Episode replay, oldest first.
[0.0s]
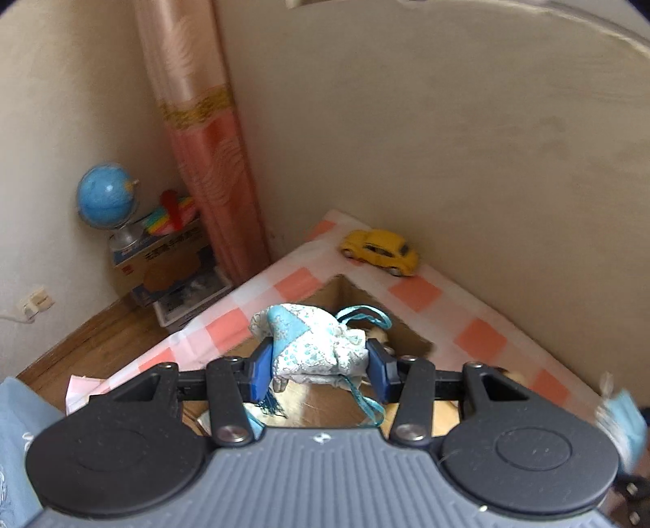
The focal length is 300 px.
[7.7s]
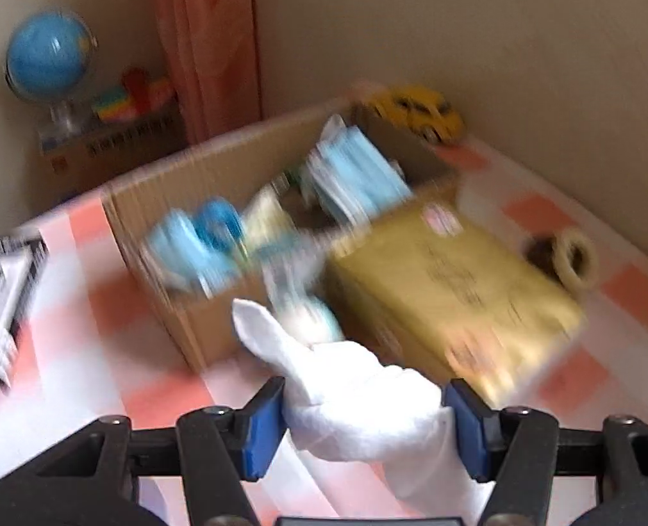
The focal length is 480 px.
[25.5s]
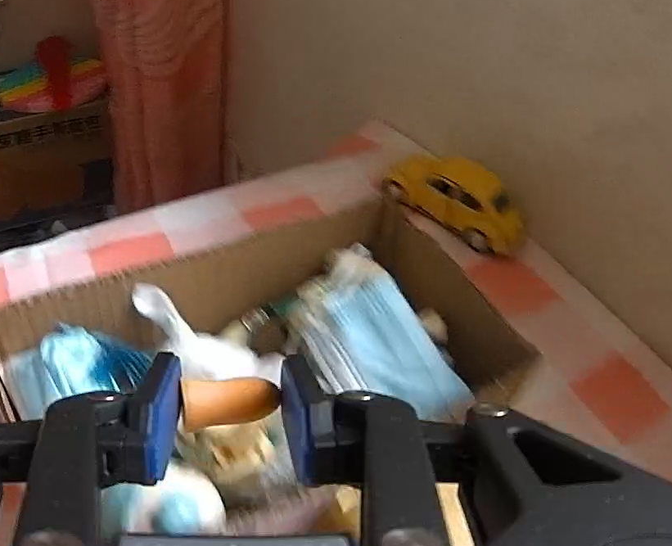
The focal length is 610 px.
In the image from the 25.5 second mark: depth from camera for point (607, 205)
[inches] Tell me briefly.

The camera is 15.3 in from point (607, 205).

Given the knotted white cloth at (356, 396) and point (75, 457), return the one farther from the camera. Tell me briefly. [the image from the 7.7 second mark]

The knotted white cloth at (356, 396) is further away.

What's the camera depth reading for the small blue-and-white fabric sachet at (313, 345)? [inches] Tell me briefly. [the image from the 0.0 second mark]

Close to 5.4 in.

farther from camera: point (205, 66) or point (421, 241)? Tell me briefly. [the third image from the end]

Point (205, 66) is deeper.

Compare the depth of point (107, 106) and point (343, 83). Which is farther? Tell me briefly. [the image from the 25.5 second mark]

Point (107, 106).

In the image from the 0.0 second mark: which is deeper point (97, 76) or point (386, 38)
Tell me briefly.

Farther: point (97, 76)

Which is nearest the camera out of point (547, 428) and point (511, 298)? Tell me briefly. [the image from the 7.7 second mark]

Point (547, 428) is nearer.

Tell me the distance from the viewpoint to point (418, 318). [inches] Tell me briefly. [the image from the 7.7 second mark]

Point (418, 318) sits about 9.6 in away.

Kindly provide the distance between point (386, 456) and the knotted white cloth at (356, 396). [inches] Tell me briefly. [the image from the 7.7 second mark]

About 0.8 in, straight-line.

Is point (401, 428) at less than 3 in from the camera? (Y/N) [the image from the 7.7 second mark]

N.

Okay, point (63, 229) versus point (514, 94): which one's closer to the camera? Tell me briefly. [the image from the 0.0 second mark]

Point (514, 94) is closest.

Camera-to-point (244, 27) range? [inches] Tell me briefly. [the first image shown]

I'd estimate 17.3 in.

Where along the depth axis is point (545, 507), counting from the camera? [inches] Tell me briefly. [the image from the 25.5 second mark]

That's 2.8 in.

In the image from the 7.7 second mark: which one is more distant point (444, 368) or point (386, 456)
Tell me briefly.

Point (444, 368) is the more distant one.

